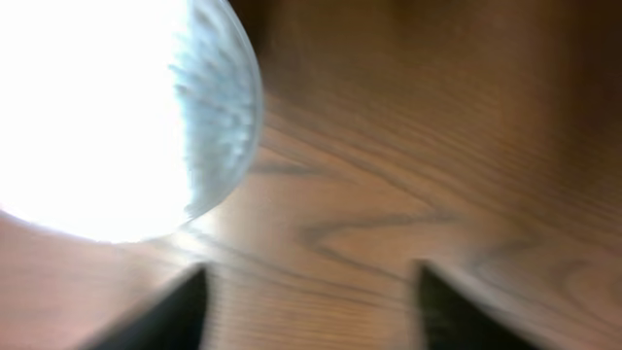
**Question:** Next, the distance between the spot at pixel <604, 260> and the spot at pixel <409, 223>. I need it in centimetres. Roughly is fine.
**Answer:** They're about 20 centimeters apart.

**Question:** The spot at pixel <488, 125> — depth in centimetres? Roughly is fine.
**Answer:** It's 20 centimeters away.

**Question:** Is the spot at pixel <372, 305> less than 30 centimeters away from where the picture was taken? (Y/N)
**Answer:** Y

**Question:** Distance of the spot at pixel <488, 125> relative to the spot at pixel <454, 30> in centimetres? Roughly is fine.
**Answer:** Roughly 7 centimeters in a straight line.

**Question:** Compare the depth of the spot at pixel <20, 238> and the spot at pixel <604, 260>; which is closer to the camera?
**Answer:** The spot at pixel <20, 238>, by the look of it.

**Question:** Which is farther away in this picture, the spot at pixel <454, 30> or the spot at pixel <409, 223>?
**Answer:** I think the spot at pixel <409, 223>.

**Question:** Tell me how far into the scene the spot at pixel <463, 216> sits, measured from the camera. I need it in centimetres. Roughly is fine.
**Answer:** It's 23 centimeters away.

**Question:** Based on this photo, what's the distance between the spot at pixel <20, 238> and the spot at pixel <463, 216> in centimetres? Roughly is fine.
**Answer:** It comes to 28 centimeters.

